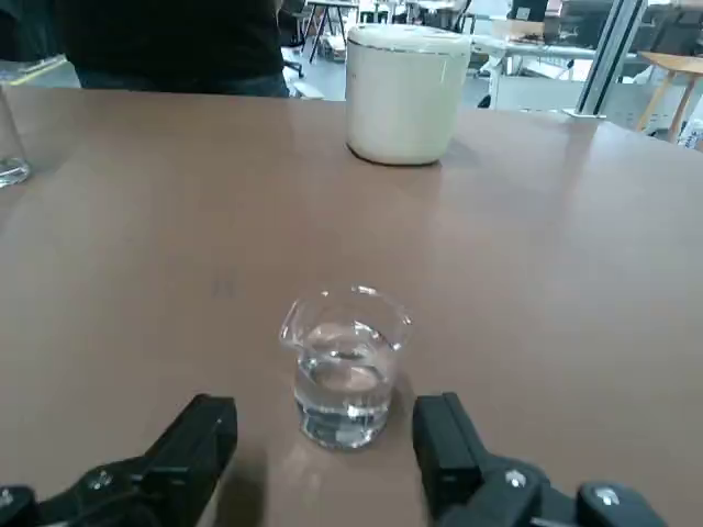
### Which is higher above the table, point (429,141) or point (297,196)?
point (429,141)

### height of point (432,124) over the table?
approximately 0.051 m

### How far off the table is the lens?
approximately 0.173 m

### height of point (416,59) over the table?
approximately 0.118 m

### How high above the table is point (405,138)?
approximately 0.035 m

